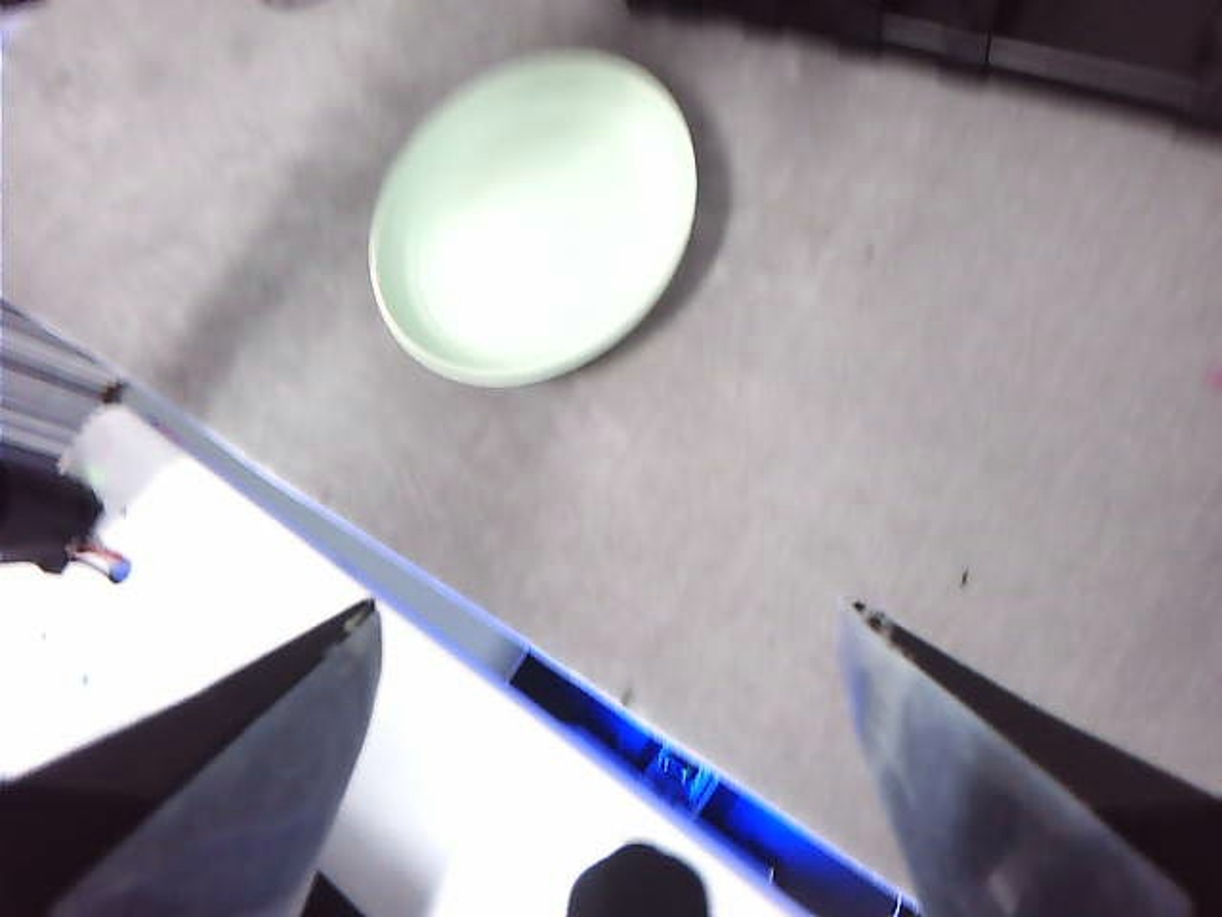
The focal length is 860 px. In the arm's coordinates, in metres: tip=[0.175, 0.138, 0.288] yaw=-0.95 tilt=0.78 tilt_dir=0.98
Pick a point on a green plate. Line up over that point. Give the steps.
Green plate: at (537, 205)
Going straight down, the gripper lands at: (824, 717)
Gap right in the picture ≈ -0.143 m
Gap up in the picture ≈ 0.289 m
Picture right, in the arm's axes = (cos(yaw), sin(yaw)) = (cos(-0.95), sin(-0.95)) = (0.582, -0.813)
Picture up, in the arm's axes = (-sin(yaw), cos(yaw)) = (0.813, 0.582)
Move = gap right · picture right + gap up · picture up = -0.143 · (0.582, -0.813) + 0.289 · (0.813, 0.582) = (0.152, 0.284) m
Goal = tip + move = (0.175, 0.138) + (0.152, 0.284) = (0.327, 0.422) m
Distance to move = √(0.152² + 0.284²) = 0.322 m
Lined up already (within 0.02 m)? 0.322 ≥ 0.02, so no
